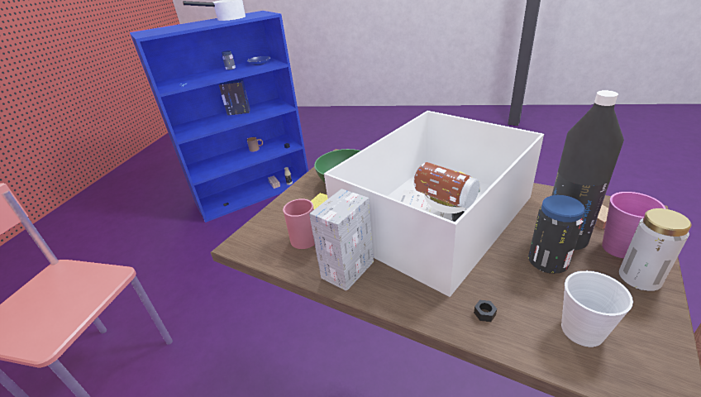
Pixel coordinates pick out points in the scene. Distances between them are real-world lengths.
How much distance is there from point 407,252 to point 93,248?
8.102ft

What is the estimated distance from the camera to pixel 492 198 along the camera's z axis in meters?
0.700

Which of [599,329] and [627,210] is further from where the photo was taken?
[627,210]

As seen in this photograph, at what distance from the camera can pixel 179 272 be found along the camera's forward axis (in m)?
2.158

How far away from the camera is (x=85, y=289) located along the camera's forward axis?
4.732ft

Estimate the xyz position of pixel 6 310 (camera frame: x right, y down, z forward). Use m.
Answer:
(-1.278, 0.416, 1.388)

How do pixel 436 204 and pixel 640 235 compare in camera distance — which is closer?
pixel 640 235

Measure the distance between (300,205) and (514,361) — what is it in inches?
20.35

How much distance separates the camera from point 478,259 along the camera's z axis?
755 mm

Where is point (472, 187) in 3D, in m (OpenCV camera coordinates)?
(0.243, -0.022, 0.745)

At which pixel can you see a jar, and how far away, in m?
(556, 233), 0.662 m

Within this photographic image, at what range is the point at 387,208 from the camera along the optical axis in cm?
69.3

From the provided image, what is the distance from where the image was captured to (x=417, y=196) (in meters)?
0.956

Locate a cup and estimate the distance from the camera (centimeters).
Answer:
(624,222), 69.0 centimeters

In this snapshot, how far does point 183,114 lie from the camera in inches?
97.24

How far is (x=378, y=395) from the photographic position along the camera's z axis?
146.4 cm

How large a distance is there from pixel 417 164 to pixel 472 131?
17.6cm

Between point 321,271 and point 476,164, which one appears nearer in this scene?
point 321,271

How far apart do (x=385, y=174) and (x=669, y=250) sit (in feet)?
1.856

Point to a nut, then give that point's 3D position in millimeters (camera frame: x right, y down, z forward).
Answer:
[484, 314], at (226, 197, 634)

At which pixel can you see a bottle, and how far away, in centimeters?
(590,160), 65.7 centimeters
